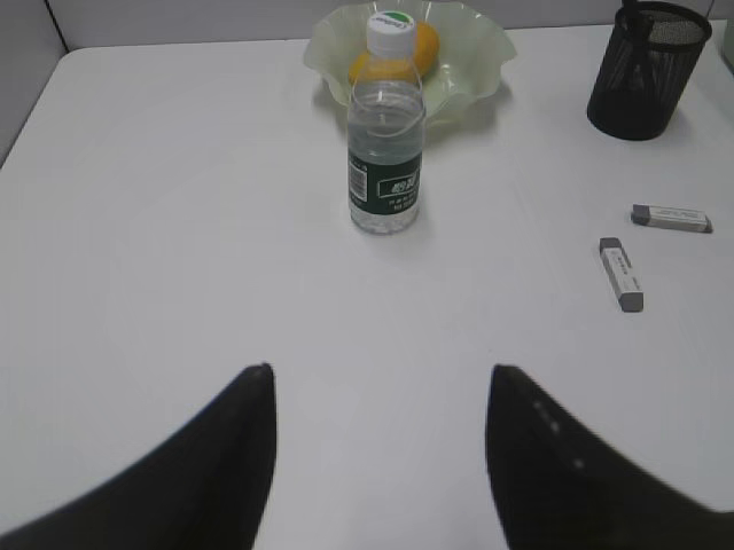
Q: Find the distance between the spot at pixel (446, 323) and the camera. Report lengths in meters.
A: Roughly 0.417 m
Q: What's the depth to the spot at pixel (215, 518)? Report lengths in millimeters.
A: Roughly 81 mm
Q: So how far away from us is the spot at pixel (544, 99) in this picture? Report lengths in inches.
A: Roughly 23.8 in
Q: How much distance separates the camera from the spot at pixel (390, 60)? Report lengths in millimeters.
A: Roughly 373 mm
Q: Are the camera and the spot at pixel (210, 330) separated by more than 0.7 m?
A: No
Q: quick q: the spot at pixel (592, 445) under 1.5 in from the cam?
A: No
